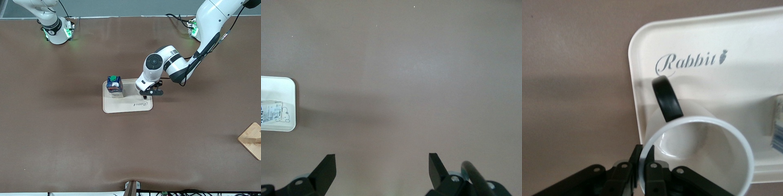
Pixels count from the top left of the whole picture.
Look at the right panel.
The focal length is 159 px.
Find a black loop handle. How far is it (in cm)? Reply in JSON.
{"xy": [667, 98], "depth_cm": 12.2}
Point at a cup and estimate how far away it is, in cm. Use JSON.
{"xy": [697, 139], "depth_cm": 20.4}
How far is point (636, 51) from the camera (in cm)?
18.6
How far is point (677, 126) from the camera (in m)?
0.20
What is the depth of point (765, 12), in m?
0.17
